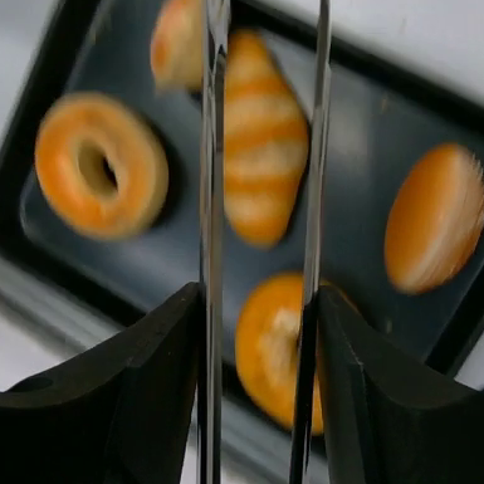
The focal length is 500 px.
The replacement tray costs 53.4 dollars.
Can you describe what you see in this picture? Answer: Several golden-brown bread-like items, including ring-shaped ones and a striped one, sit on a dark tray beneath my gripper.
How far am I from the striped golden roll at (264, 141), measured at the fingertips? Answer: Around 161 millimetres to the striped golden roll at (264, 141).
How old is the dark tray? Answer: I can't tell from a photo.
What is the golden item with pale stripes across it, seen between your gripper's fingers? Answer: It looks like a croissant.
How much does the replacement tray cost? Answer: The replacement tray costs 53.4 dollars.
